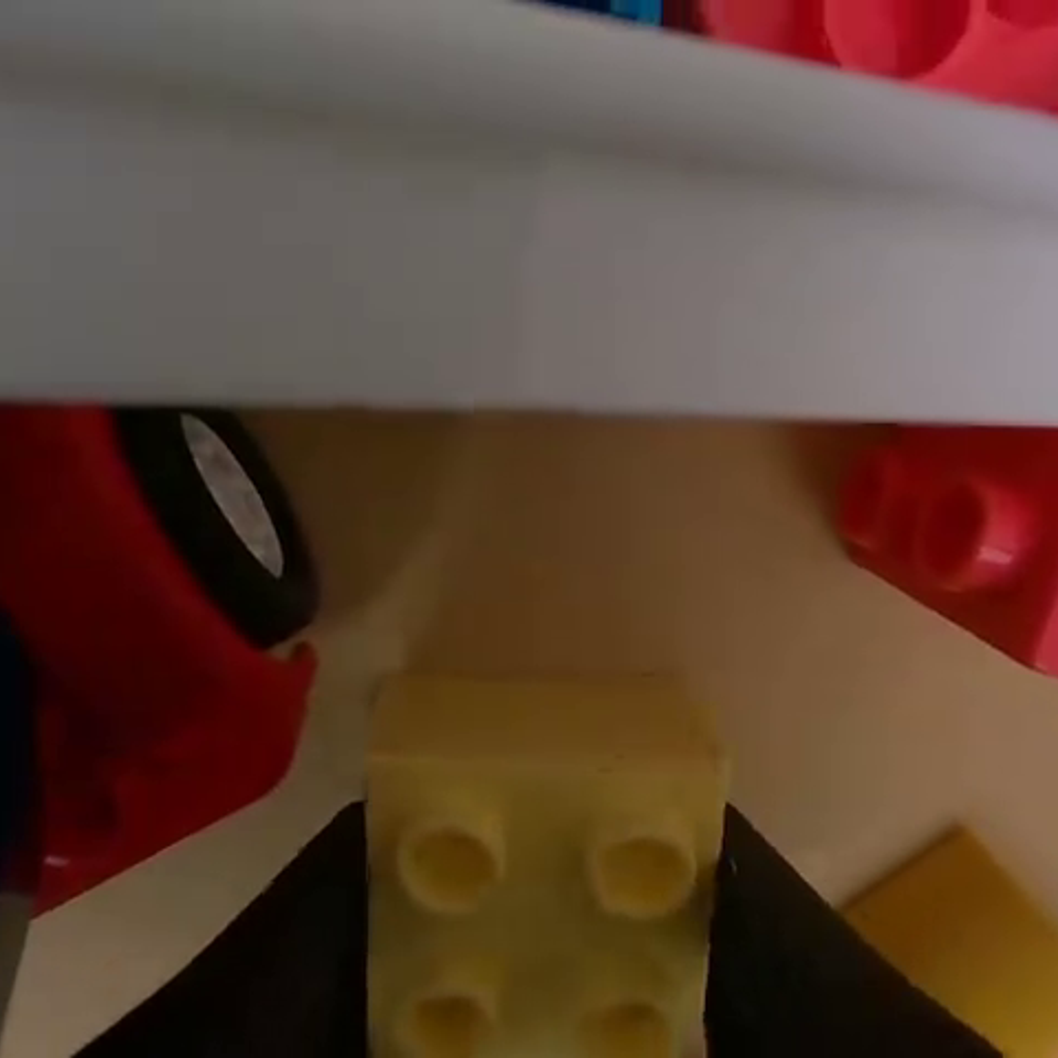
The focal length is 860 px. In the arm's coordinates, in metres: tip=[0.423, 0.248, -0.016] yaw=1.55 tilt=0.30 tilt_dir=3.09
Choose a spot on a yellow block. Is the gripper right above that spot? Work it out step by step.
Yellow block: at (547, 847)
Going straight down, the gripper lands at: (532, 849)
Gap right in the picture ≈ 0.002 m
Gap up in the picture ≈ 0.009 m
Picture right, in the arm's axes = (cos(yaw), sin(yaw)) = (cos(1.55), sin(1.55)) = (0.021, 1.000)
Picture up, in the arm's axes = (-sin(yaw), cos(yaw)) = (-1.000, 0.021)
Move = gap right × picture right + gap up × picture up = 0.002 × (0.021, 1.000) + 0.009 × (-1.000, 0.021) = (-0.009, 0.002) m
Target = tip + move = (0.423, 0.248) + (-0.009, 0.002) = (0.414, 0.250) m
Distance to move = √((-0.009)² + 0.002²) = 0.009 m
Lined up (within 0.02 m)? 0.009 < 0.02, so yes
